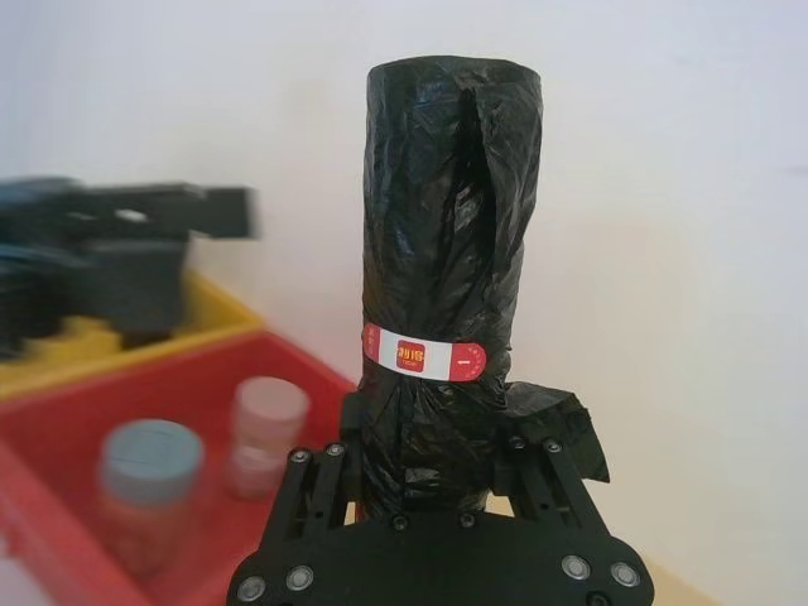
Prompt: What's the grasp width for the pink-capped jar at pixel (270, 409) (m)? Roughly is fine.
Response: I'd put it at 0.04 meters.

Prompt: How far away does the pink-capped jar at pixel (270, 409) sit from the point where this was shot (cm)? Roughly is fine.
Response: Roughly 34 centimeters.

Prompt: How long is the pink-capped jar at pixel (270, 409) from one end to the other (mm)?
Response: Looks like 84 millimeters.

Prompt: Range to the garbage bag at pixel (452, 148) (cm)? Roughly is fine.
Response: Roughly 10 centimeters.

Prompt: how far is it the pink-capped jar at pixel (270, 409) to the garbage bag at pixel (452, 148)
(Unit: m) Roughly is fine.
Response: Just about 0.28 meters.

